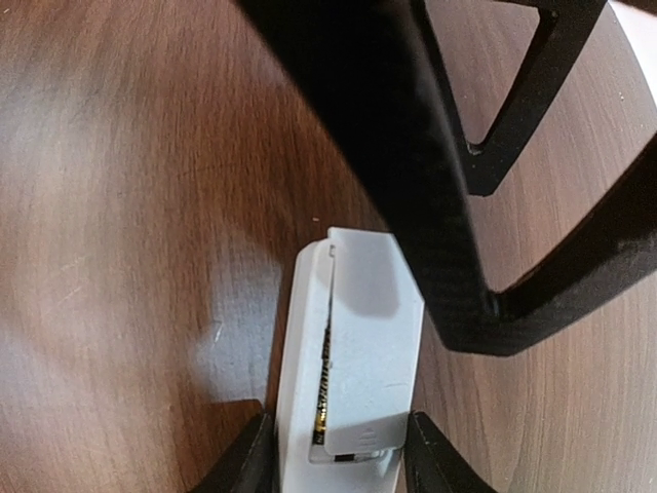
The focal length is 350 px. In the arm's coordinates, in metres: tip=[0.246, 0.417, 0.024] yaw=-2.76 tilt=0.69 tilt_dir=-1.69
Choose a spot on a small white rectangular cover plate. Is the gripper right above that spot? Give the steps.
Small white rectangular cover plate: pixel (375, 340)
Going straight down, the gripper lands at: (339, 431)
Offset right in the picture ~ 0.006 m
Offset up in the picture ~ 0.029 m
Picture right, in the arm's axes = (cos(yaw), sin(yaw)) = (cos(-2.76), sin(-2.76)) = (-0.928, -0.372)
Picture up, in the arm's axes = (-sin(yaw), cos(yaw)) = (0.372, -0.928)
Move = offset right * picture right + offset up * picture up = 0.006 * (-0.928, -0.372) + 0.029 * (0.372, -0.928) = (0.005, -0.029) m
Target = tip + move = (0.246, 0.417) + (0.005, -0.029) = (0.251, 0.388) m
Length of the move = sqrt(0.005**2 + (-0.029)**2) = 0.029 m
Lined up (within 0.02 m)? 0.029 >= 0.02, so no
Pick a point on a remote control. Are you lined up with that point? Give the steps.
Remote control: pixel (299, 340)
Going straight down, the gripper lands at: (339, 431)
Offset right in the picture ~ -0.013 m
Offset up in the picture ~ 0.029 m
Picture right, in the arm's axes = (cos(yaw), sin(yaw)) = (cos(-2.76), sin(-2.76)) = (-0.928, -0.372)
Picture up, in the arm's axes = (-sin(yaw), cos(yaw)) = (0.372, -0.928)
Move = offset right * picture right + offset up * picture up = -0.013 * (-0.928, -0.372) + 0.029 * (0.372, -0.928) = (0.023, -0.022) m
Target = tip + move = (0.246, 0.417) + (0.023, -0.022) = (0.269, 0.395) m
Length of the move = sqrt(0.023**2 + (-0.022)**2) = 0.032 m
Lined up (within 0.02 m)? 0.032 >= 0.02, so no
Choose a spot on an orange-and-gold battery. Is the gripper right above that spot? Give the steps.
Orange-and-gold battery: pixel (323, 385)
Going straight down, the gripper lands at: (339, 431)
Offset right in the picture ~ -0.007 m
Offset up in the picture ~ 0.017 m
Picture right, in the arm's axes = (cos(yaw), sin(yaw)) = (cos(-2.76), sin(-2.76)) = (-0.928, -0.372)
Picture up, in the arm's axes = (-sin(yaw), cos(yaw)) = (0.372, -0.928)
Move = offset right * picture right + offset up * picture up = -0.007 * (-0.928, -0.372) + 0.017 * (0.372, -0.928) = (0.013, -0.013) m
Target = tip + move = (0.246, 0.417) + (0.013, -0.013) = (0.259, 0.404) m
Length of the move = sqrt(0.013**2 + (-0.013)**2) = 0.018 m
Lined up (within 0.02 m)? 0.018 < 0.02, so yes
